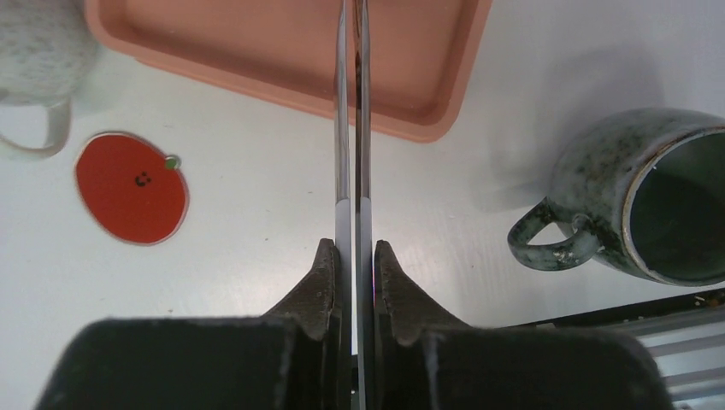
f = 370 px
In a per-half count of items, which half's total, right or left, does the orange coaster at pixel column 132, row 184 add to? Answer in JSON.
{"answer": "left"}
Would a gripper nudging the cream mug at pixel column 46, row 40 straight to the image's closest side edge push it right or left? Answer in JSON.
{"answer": "left"}
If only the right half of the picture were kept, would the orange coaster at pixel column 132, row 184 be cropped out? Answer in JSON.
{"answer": "yes"}
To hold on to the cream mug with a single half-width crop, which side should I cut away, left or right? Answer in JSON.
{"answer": "right"}
